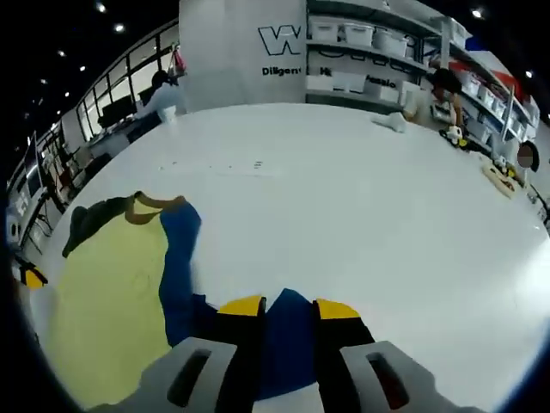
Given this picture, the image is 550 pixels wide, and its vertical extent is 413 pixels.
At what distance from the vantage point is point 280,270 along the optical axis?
0.167 meters

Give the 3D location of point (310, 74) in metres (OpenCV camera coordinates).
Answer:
(0.302, -1.765, 1.744)

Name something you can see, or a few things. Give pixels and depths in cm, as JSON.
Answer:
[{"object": "blue sleeve", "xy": [176, 258], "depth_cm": 15.5}]

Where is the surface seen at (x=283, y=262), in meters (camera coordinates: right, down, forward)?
(-0.003, 0.045, 0.173)

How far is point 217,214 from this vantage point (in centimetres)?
21.9

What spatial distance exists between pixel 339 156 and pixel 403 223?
7.13 inches

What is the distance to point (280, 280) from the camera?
160 millimetres

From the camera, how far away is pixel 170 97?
1.276m

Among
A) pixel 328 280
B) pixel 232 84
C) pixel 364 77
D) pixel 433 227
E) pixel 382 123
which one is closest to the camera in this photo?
pixel 328 280

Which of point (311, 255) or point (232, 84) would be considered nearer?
point (311, 255)

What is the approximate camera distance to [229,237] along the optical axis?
7.63 inches

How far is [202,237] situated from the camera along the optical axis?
0.194 meters

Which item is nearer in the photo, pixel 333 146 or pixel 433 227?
pixel 433 227

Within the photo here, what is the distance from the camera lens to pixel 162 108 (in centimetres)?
131.4

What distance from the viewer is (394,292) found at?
14.3 centimetres

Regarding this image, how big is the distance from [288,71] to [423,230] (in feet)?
7.910

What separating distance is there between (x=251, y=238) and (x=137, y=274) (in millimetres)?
145

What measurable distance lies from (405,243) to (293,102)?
2.411m
